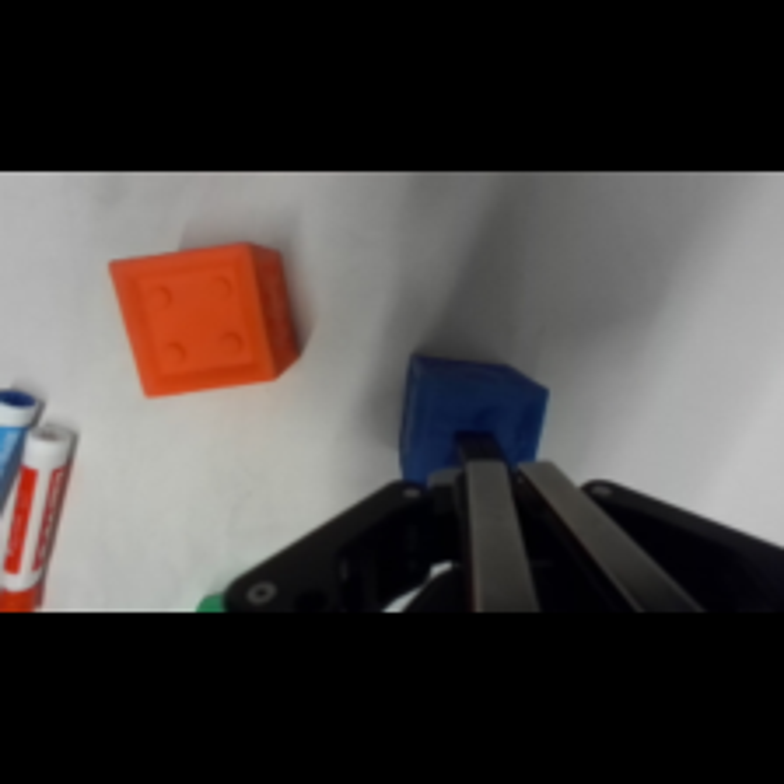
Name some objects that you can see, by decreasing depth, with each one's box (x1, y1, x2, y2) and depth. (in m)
- red and white marker: [0, 427, 74, 612]; 0.212 m
- blue and white marker: [0, 392, 38, 514]; 0.208 m
- blue cube: [402, 357, 550, 483]; 0.174 m
- orange cube: [112, 245, 298, 399]; 0.167 m

